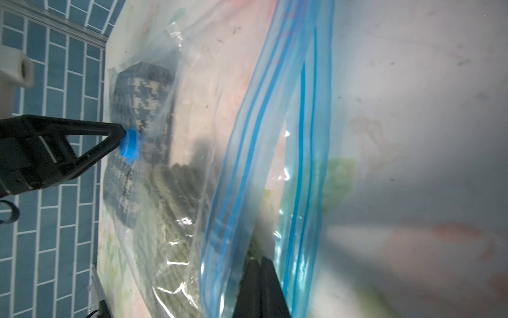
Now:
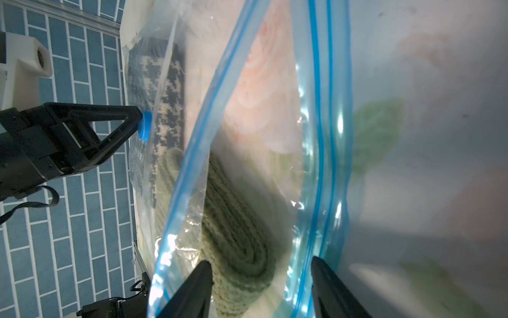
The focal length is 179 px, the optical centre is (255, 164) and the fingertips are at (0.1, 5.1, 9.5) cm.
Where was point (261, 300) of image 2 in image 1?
out of view
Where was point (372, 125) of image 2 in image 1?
[333, 176]
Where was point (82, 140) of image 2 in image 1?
[58, 154]
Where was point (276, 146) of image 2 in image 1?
[259, 182]
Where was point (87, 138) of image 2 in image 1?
[64, 153]
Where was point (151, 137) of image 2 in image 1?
[134, 154]
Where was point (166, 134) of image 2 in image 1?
[150, 151]
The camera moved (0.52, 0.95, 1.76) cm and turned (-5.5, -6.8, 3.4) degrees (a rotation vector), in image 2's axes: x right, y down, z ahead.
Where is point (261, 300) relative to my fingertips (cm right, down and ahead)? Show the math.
Same point in image 1: out of view, so can't triangulate
Depth ≈ 14.1 cm
Right of the camera ≈ 0.4 cm
Down from the camera ≈ 10.0 cm
Offset = (right, down, depth) - fingertips = (0.4, 10.0, 14.1) - (0.1, 5.1, 9.5) = (0.3, 4.9, 4.6) cm
Between the fingers? no
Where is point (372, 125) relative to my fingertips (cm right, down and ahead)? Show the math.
Same point in image 1: (333, 176)
Lens distortion: small, but non-square pixels can throw off triangulation
Depth ≈ 7.7 cm
Right of the camera = (x - centre x) · depth / focal length = (372 - 255) · 7.7 / 179 = 5.0 cm
Down from the camera = (y - centre y) · depth / focal length = (125 - 164) · 7.7 / 179 = -1.7 cm
Offset = (right, down, depth) - fingertips = (5.0, -1.7, 7.7) - (0.1, 5.1, 9.5) = (4.9, -6.8, -1.8) cm
Between the fingers? no
